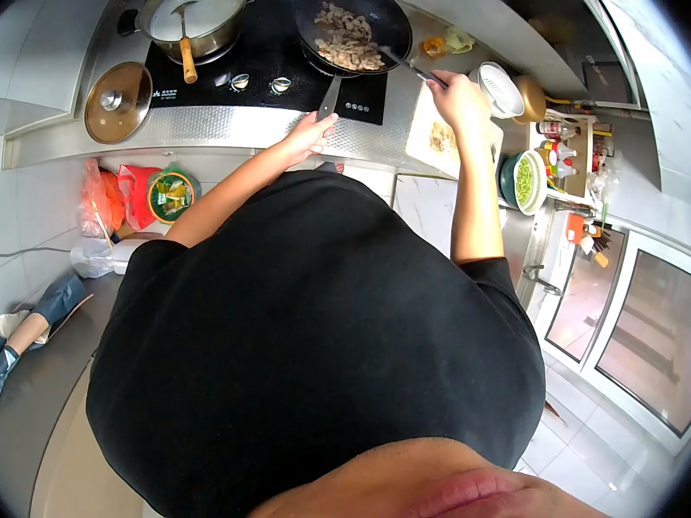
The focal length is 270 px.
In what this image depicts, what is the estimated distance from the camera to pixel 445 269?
27.6 cm

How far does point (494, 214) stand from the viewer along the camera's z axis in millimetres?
375

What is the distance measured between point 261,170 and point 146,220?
1.10 m

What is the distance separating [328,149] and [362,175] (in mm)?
1287

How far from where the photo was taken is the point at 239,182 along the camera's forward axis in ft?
1.25

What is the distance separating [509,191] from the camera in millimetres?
866

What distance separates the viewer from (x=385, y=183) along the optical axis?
172.0 centimetres

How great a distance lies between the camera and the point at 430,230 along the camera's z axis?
1.20m

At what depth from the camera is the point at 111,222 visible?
0.91m

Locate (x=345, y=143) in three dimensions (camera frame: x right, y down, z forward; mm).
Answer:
(3, -323, 697)

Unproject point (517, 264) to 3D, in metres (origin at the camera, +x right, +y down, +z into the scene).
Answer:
(0.951, 0.032, 1.252)

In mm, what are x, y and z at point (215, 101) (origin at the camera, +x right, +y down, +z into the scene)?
(-336, -417, 549)

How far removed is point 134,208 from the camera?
972 millimetres

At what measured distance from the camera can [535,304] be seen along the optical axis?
1.16 meters
